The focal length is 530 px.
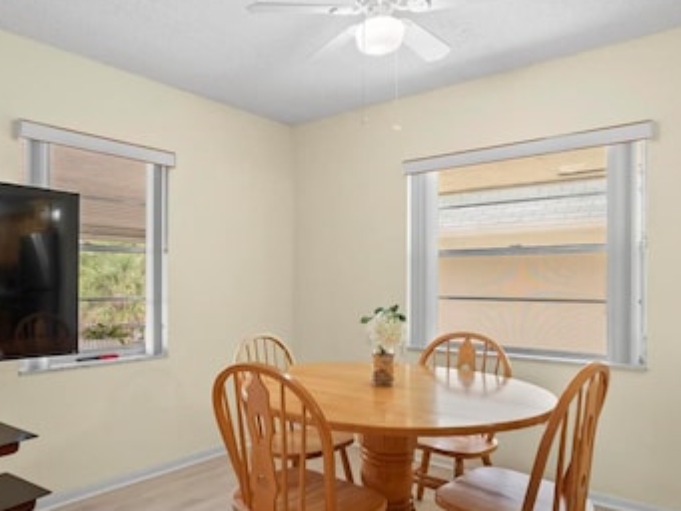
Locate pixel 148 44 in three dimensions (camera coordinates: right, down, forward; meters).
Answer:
(-1.08, -1.17, 2.87)

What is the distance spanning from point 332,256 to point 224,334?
1.07 metres

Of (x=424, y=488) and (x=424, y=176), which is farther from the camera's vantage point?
(x=424, y=176)

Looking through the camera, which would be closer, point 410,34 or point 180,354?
point 410,34

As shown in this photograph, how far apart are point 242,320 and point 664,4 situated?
3040mm

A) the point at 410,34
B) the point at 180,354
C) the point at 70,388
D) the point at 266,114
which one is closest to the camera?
the point at 410,34

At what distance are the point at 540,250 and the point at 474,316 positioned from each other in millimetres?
592

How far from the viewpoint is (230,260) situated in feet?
12.8

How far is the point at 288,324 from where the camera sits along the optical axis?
4.42m

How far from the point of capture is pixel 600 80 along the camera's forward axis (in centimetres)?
330

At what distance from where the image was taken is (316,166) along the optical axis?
4.42m

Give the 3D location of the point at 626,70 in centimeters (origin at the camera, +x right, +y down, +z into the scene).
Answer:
(151, -100, 323)

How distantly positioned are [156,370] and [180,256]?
780 mm

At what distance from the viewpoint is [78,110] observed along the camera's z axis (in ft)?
9.61

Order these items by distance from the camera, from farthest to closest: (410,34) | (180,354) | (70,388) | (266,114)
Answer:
(266,114) → (180,354) → (70,388) → (410,34)

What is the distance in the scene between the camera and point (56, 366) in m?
2.75

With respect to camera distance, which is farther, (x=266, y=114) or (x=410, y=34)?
(x=266, y=114)

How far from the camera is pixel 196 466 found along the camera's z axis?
11.3 ft

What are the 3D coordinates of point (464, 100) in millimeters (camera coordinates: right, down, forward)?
(772, -1013, 3719)

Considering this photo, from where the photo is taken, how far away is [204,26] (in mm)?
2708

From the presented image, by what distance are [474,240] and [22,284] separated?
278 cm

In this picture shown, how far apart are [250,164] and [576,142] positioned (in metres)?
2.19

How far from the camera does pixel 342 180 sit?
168 inches
